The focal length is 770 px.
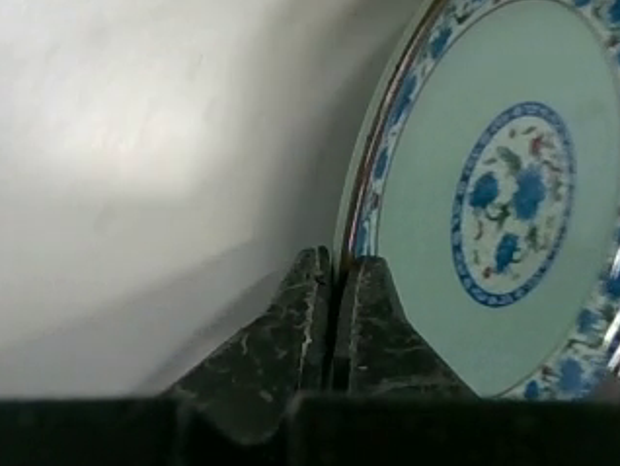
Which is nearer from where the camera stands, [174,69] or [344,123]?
[174,69]

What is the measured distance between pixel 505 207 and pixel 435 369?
0.12 meters

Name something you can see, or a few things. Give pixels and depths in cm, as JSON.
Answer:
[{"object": "teal-white plate", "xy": [531, 180], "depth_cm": 19.9}]

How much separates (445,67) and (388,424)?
147mm

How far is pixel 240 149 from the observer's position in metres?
0.16

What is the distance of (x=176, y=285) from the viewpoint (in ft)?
0.52

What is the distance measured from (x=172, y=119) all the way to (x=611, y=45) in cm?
12.0

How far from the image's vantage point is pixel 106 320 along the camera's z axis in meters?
0.15

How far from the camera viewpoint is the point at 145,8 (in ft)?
0.47

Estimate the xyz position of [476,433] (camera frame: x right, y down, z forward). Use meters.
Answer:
(0.007, 0.009, 0.033)

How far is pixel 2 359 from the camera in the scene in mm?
144

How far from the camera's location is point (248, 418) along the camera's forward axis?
73 mm

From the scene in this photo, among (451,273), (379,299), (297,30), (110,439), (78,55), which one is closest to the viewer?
(110,439)

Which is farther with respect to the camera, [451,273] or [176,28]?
[451,273]

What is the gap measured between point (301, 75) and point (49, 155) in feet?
0.18

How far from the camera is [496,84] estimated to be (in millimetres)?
182

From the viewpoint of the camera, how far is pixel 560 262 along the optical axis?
0.697ft

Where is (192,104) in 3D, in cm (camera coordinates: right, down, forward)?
(-2.3, -2.6, 15.3)
